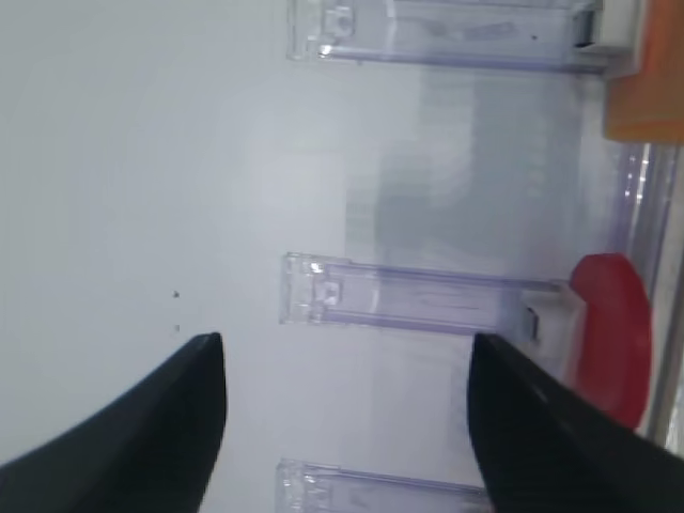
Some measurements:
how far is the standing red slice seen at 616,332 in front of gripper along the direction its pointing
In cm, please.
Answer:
7.0 cm
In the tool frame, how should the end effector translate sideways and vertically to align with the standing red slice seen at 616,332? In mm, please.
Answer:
right: 104 mm, then down: 39 mm
